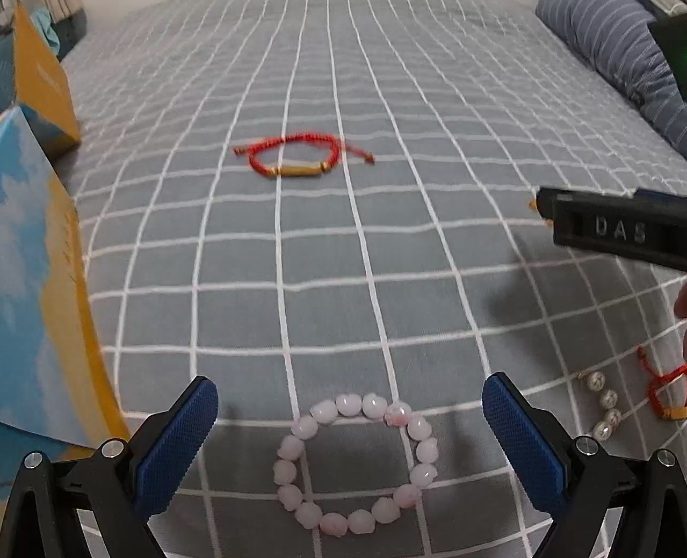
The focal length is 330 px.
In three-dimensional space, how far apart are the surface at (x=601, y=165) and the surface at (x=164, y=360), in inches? 17 inches
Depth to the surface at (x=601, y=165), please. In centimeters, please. 27 centimeters
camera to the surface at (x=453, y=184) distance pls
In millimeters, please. 226 millimeters
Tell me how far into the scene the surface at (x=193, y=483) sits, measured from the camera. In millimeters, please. 122 millimeters
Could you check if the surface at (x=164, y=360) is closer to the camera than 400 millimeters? yes
